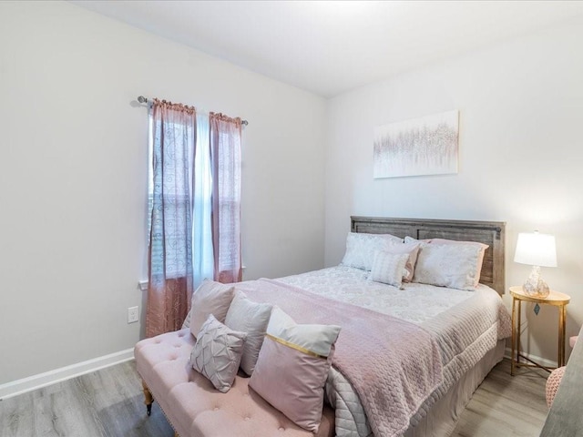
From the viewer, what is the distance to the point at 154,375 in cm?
152

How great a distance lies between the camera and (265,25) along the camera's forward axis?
2.43 metres

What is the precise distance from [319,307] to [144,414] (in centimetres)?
125

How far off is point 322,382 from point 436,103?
2.93 meters

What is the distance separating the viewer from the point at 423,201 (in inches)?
126

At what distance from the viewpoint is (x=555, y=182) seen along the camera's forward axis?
242cm

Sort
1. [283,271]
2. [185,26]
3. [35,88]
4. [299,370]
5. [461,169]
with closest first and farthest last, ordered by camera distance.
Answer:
[299,370]
[35,88]
[185,26]
[461,169]
[283,271]

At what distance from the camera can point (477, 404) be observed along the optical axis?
2.01m

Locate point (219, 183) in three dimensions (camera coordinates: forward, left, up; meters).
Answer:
(2.90, 0.69, 0.33)

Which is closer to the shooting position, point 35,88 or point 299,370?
point 299,370

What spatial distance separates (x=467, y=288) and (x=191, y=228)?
7.76 feet

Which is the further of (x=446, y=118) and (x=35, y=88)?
(x=446, y=118)

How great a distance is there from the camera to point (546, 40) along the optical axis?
2445mm

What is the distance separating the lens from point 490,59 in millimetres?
2717

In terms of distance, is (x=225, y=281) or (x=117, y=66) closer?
(x=117, y=66)

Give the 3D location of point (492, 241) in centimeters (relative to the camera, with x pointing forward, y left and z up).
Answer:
(268, -177, -20)

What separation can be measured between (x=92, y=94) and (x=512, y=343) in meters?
3.77

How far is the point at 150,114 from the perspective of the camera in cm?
254

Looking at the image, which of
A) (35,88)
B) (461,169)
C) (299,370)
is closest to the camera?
(299,370)

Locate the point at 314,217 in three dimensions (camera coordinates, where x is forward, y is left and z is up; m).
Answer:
(4.02, -0.31, 0.02)

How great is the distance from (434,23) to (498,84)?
0.84 meters

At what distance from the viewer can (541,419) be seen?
1.84 metres

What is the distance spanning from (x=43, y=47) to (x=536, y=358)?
4450 millimetres
